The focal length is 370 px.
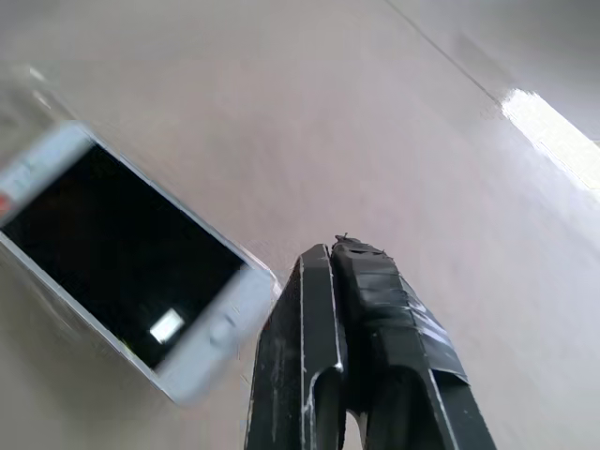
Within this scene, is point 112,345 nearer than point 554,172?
Yes

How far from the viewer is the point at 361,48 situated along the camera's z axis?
209 millimetres

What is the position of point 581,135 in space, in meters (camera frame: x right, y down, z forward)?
(0.157, -0.049, 0.201)

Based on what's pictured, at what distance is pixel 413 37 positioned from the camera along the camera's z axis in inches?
8.49

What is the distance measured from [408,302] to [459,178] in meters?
0.14

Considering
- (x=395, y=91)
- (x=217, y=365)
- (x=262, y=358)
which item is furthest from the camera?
(x=395, y=91)

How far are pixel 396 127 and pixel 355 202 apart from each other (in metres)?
0.05

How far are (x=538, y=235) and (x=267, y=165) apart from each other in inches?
5.36

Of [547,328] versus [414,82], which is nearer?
[547,328]

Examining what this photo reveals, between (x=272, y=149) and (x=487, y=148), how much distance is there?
0.372 feet

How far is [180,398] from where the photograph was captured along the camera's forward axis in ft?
0.43

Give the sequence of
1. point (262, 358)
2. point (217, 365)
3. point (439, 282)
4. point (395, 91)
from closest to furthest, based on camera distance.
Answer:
point (262, 358)
point (217, 365)
point (439, 282)
point (395, 91)

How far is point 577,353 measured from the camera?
0.525 ft

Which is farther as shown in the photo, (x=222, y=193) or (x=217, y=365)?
(x=222, y=193)

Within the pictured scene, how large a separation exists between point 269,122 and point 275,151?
17mm

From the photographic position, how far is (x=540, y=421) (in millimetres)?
149

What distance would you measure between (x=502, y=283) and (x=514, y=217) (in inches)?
1.39

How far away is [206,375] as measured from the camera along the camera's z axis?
0.14 meters

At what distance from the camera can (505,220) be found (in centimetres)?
17.9

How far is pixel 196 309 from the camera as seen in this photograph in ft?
0.47

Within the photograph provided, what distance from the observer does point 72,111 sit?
0.18m

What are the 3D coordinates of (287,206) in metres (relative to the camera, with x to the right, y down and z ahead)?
(-0.004, -0.008, 0.173)

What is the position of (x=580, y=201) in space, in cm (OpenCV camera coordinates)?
(14.6, -1.2, 18.7)
